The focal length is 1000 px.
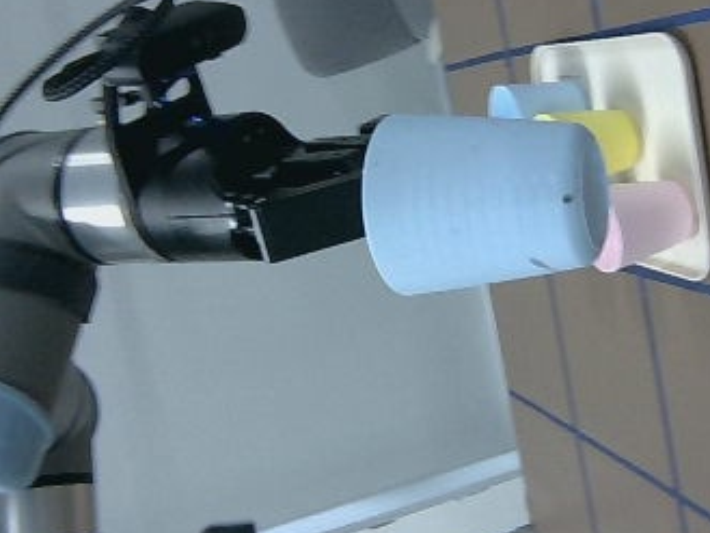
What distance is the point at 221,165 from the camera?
18.76 inches

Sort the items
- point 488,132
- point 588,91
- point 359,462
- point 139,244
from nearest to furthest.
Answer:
point 488,132 < point 139,244 < point 588,91 < point 359,462

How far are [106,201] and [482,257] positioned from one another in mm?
204

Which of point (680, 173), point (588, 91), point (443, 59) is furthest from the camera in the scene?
point (443, 59)

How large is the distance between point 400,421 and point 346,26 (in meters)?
0.860

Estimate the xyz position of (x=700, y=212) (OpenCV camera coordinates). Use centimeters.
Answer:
(29.7, -4.5, 83.3)

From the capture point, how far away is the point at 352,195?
43.9cm

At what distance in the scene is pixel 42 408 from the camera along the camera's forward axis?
0.552 m

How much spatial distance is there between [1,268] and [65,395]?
107mm

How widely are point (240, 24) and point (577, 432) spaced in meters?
0.875

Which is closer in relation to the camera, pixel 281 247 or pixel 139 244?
pixel 281 247

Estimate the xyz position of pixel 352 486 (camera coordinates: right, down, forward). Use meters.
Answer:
(0.000, 0.469, 2.212)

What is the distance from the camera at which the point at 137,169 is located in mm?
500

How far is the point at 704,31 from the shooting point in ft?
2.507

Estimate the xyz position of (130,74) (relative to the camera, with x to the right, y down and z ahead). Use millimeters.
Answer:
(-106, -92, 488)

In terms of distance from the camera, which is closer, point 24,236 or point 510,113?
point 24,236

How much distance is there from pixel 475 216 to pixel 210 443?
1.805 meters

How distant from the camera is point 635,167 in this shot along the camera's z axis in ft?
3.014

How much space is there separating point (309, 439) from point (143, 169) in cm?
171.8

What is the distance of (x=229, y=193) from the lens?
0.466 meters

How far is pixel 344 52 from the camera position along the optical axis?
2.151m

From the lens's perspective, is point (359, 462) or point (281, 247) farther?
point (359, 462)

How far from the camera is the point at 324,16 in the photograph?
2.144 m
